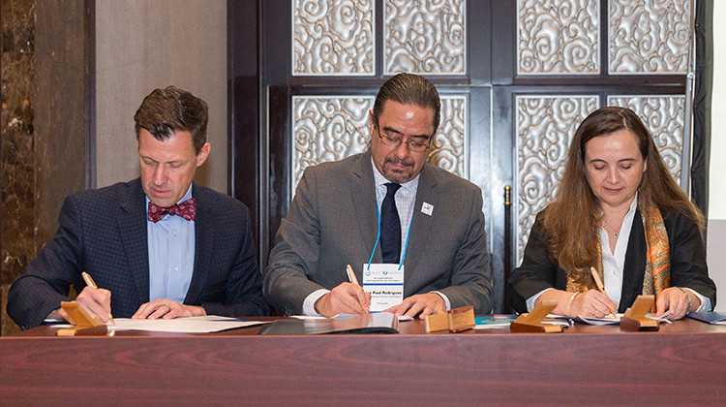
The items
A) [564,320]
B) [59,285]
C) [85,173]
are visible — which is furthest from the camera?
[85,173]

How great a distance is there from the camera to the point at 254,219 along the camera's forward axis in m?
5.04

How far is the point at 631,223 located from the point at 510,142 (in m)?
2.15

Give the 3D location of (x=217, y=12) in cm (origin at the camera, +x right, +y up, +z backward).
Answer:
(-90, 118, -495)

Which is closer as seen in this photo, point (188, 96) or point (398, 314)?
point (398, 314)

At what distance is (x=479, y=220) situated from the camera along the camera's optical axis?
2963mm

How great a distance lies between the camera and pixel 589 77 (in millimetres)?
4902

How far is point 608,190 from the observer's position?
277 centimetres

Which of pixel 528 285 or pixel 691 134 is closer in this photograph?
pixel 528 285

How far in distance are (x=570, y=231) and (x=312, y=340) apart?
1.36 metres

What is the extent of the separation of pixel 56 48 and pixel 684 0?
3.62 m

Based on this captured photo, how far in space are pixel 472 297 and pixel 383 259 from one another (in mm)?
339

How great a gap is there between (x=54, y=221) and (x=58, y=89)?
1.85ft

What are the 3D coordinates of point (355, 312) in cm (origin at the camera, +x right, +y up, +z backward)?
(-2, -31, -228)

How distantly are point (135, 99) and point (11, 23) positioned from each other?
2.87ft

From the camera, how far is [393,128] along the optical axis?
2.78m

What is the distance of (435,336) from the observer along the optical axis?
1705mm

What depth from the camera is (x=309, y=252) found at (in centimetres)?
284

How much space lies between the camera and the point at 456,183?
2986mm

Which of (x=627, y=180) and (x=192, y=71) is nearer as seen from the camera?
(x=627, y=180)

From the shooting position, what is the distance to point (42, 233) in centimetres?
335

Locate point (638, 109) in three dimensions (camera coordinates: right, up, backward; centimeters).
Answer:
(169, 57, -491)

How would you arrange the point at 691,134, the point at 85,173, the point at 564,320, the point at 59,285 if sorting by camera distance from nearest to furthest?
the point at 564,320
the point at 59,285
the point at 85,173
the point at 691,134
